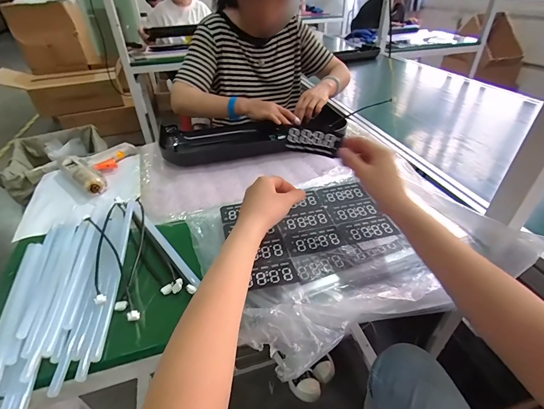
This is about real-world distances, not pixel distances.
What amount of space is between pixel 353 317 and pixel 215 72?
83.9cm

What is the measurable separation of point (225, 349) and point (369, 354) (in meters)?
0.896

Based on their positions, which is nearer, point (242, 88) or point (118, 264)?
point (118, 264)

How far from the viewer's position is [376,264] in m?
0.448

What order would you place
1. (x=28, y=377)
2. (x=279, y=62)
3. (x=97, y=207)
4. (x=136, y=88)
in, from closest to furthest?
(x=28, y=377) < (x=97, y=207) < (x=279, y=62) < (x=136, y=88)

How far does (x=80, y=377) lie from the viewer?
345 millimetres

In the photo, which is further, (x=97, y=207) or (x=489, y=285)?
(x=97, y=207)

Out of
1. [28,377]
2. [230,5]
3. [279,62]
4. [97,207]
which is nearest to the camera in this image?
[28,377]

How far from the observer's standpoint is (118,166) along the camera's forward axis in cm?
70.9

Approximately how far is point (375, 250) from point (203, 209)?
317 mm

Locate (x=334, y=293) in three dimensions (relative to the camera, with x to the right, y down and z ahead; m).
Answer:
(0.084, 0.119, 0.403)

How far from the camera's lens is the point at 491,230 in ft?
1.486

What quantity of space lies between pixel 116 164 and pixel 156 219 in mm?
251

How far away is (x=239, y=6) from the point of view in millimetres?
829

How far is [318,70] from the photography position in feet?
3.533

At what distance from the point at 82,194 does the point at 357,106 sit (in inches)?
72.53

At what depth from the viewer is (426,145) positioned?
77.3cm

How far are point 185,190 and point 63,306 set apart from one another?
286mm

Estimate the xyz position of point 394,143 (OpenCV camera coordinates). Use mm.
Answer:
(324, -160, 791)

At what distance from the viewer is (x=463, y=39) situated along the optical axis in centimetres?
188.7

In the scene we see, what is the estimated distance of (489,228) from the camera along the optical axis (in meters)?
0.454

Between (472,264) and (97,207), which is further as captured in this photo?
(97,207)

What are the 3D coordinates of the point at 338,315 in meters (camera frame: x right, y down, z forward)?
(0.080, 0.135, 0.363)
